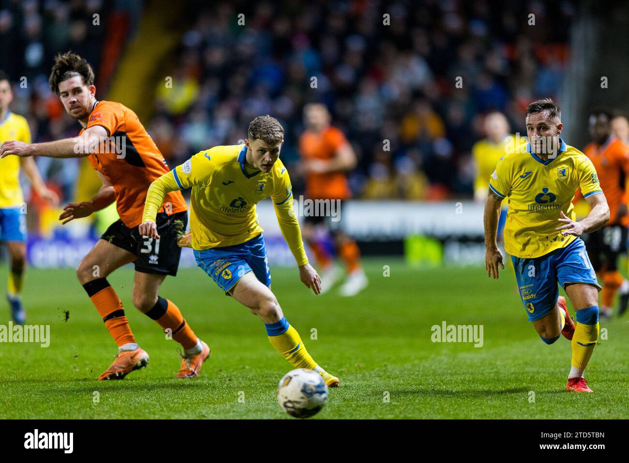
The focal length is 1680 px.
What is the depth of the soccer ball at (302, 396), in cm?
957.8
